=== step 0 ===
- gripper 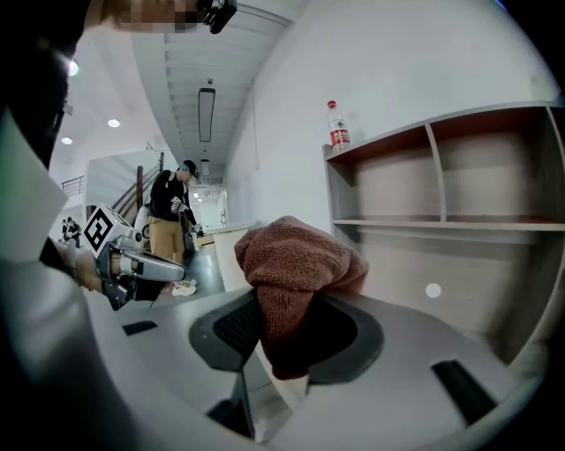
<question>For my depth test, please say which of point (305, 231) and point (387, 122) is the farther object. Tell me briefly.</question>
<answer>Point (387, 122), by depth.</answer>
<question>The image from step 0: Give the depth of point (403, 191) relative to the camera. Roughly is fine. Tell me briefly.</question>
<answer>Point (403, 191) sits about 327 mm away.</answer>
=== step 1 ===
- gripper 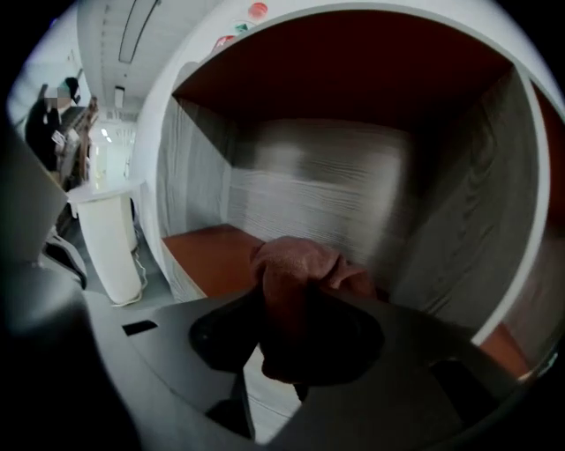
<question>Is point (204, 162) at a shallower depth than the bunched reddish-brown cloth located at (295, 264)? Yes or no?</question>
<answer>no</answer>
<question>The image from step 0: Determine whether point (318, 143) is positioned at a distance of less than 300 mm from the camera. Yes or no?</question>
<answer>no</answer>
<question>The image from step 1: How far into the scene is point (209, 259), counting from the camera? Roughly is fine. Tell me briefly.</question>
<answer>The depth is 151 mm.</answer>
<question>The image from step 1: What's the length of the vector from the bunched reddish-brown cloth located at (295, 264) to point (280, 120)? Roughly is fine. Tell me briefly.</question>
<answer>About 209 mm, straight-line.</answer>
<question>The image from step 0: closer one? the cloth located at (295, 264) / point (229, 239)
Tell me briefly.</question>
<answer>The cloth located at (295, 264) is closer.</answer>
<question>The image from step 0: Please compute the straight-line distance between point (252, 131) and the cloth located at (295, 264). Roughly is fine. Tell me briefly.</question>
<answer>Just about 1761 mm.</answer>
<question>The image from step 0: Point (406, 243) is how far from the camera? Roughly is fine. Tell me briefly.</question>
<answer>The camera is 333 mm from point (406, 243).</answer>
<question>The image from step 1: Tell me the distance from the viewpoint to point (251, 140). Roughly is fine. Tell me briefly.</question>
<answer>Roughly 208 mm.</answer>
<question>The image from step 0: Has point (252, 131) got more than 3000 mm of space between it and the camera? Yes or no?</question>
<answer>no</answer>
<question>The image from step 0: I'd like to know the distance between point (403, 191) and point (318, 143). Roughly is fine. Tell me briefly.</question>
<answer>I get 465 mm.</answer>
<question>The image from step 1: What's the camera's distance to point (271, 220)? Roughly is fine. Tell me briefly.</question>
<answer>The depth is 214 mm.</answer>
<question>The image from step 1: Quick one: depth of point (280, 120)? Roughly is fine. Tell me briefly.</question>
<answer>It's 177 mm away.</answer>
